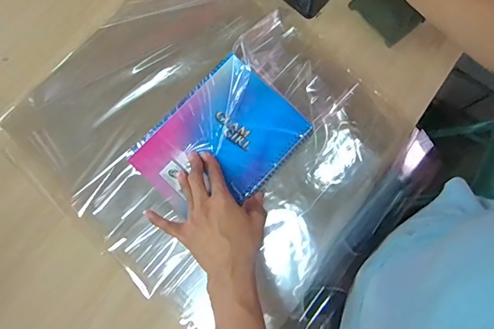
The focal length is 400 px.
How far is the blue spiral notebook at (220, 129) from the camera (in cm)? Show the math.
Edges: (165, 198), (275, 90)
Real size ≈ 20.6 cm
Apparent size = √((275 − 165)² + (198 − 90)²) = 154 px
Depth = focal length × real size / apparent size = 400 × 20.6 / 154 = 53.5 cm
